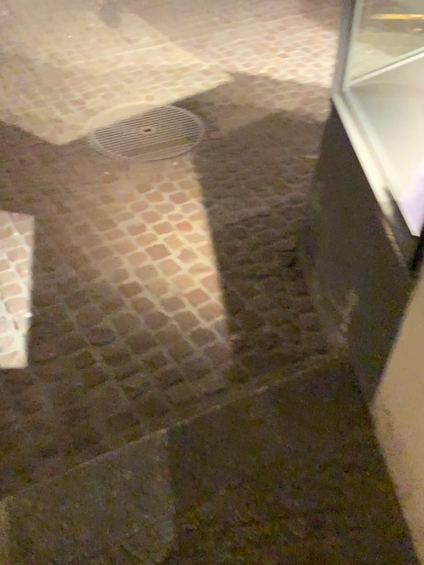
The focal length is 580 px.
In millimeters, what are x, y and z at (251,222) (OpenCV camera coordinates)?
(195, -295, 2838)

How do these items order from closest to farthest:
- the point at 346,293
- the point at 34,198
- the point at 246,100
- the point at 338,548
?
the point at 338,548 → the point at 346,293 → the point at 34,198 → the point at 246,100

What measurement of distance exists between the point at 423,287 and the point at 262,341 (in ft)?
2.95

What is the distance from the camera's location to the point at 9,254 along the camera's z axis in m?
2.61

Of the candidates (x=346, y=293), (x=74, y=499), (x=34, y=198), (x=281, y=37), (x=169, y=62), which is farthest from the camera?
(x=281, y=37)

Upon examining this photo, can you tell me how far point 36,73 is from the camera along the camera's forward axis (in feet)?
13.2

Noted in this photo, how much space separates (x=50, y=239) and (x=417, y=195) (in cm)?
173

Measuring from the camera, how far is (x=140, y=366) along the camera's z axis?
216cm

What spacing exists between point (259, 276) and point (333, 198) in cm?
52

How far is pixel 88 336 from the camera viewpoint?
226 cm

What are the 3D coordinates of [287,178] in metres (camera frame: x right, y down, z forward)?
(0.41, -0.56, 3.14)

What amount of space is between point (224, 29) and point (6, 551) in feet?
14.1

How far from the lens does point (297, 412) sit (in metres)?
1.88

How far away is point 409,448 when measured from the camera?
1576mm

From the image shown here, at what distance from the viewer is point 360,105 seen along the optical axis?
195cm

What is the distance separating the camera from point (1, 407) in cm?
202

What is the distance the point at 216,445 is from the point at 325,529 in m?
0.40

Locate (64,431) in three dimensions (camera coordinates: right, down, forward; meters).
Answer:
(-0.51, 0.51, 1.95)

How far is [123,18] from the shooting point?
4.86m

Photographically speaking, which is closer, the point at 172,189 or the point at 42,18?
the point at 172,189

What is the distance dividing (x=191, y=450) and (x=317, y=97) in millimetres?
2845

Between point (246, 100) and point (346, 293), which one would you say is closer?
point (346, 293)

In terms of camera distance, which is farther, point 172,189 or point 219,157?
point 219,157
